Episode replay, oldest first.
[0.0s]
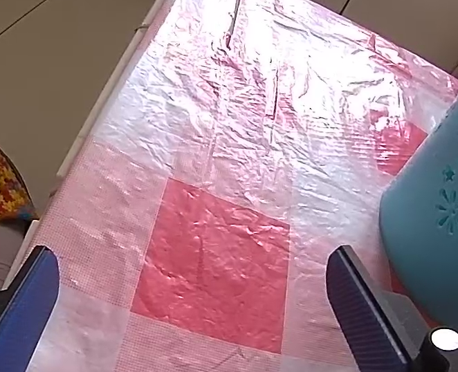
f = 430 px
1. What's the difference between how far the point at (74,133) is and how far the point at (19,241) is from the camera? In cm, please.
Just about 27 cm.
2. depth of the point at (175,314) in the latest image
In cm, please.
Looks like 13 cm.
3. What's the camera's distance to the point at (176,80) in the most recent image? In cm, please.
About 20 cm.
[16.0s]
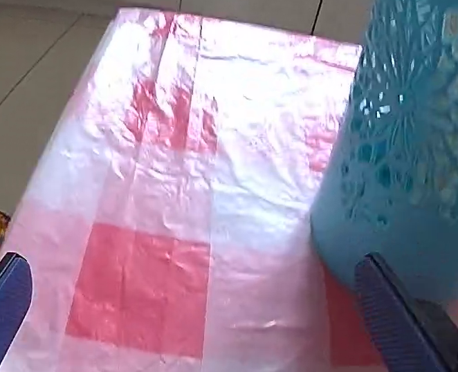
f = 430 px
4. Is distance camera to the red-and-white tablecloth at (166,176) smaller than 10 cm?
nope
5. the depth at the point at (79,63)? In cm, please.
I'd estimate 100 cm.
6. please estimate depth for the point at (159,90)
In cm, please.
Maybe 26 cm.
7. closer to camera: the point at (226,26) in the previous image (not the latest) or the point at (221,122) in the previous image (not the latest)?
It's the point at (221,122) in the previous image (not the latest).
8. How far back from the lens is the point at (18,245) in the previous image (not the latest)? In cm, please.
About 44 cm.
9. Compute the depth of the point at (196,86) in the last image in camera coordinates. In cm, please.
About 27 cm from the camera.
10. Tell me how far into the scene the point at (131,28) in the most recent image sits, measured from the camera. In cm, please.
It's 30 cm away.
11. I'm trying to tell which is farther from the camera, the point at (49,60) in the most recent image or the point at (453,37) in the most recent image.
The point at (49,60) in the most recent image is deeper.
